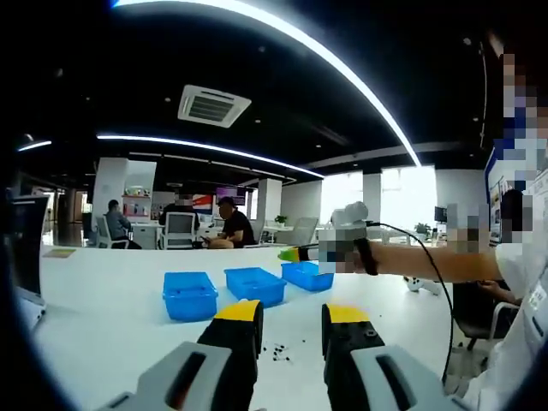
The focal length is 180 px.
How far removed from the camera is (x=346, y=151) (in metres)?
4.09

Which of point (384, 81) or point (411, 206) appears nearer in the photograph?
point (384, 81)

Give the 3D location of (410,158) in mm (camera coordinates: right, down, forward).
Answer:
(3125, -1601, 3604)

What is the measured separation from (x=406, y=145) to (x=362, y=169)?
198.1 cm

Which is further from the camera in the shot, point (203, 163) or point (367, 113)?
point (203, 163)

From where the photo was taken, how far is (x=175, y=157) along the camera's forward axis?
4.11 metres

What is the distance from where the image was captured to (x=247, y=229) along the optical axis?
236.9cm

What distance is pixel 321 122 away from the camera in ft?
9.24

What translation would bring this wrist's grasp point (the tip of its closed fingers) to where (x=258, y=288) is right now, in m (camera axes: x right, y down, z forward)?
(-0.066, 0.107, 0.277)

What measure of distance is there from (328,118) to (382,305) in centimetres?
305.8

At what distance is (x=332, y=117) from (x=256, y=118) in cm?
128.8

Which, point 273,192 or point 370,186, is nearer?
point 370,186

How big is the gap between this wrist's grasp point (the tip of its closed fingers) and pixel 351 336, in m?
0.07

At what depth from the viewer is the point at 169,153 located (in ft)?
12.80

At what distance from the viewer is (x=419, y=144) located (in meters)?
2.94

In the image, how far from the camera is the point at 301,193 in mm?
5647

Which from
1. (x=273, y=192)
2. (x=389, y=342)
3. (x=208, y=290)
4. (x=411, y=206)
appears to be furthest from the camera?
(x=273, y=192)

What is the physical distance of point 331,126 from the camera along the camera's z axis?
2.93 meters

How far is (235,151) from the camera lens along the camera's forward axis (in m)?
3.79

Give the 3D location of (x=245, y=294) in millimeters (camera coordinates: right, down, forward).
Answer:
(-98, 171, 393)

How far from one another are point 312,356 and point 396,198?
16.210 ft

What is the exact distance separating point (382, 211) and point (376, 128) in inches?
93.38

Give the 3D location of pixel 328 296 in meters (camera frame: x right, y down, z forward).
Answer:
(0.121, 0.219, 0.490)

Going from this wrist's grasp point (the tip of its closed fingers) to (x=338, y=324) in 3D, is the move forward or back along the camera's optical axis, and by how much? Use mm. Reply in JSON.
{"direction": "back", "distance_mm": 47}

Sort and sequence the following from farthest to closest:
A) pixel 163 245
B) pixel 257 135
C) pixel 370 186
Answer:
pixel 370 186
pixel 257 135
pixel 163 245

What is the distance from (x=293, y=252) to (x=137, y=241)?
306.8cm

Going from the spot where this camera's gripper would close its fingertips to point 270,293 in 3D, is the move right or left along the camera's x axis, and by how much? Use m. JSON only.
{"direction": "left", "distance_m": 0.039}
